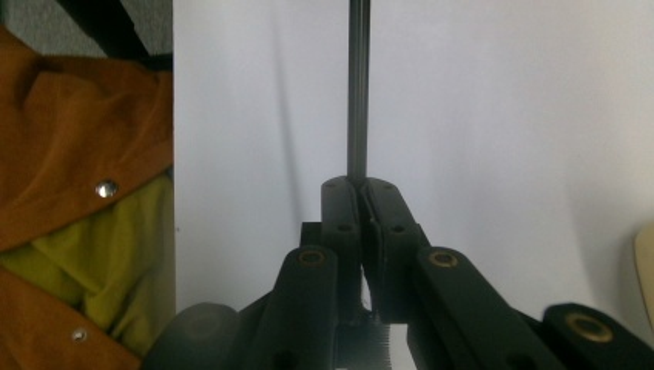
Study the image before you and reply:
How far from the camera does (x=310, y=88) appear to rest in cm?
23.3

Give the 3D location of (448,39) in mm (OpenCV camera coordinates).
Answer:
(86, -102, 235)

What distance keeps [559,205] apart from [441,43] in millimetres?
134

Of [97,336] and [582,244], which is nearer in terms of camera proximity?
[582,244]

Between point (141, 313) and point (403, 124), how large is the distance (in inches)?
9.76

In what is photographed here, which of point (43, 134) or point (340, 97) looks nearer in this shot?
point (340, 97)

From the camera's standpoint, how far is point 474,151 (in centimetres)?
22.2

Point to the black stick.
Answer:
(355, 85)

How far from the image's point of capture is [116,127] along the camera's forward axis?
0.299 m

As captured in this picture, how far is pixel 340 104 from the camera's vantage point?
230 mm

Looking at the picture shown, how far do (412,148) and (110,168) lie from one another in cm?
24.4

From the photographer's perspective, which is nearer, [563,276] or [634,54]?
[563,276]

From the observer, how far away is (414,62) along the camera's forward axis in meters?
0.233

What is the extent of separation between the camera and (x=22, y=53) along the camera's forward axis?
304 mm

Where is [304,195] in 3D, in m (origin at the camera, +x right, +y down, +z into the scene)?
(-0.014, 0.007, 0.221)

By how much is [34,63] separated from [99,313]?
0.781 ft

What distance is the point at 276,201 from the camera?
22.1 cm

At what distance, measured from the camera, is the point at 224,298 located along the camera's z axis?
213mm
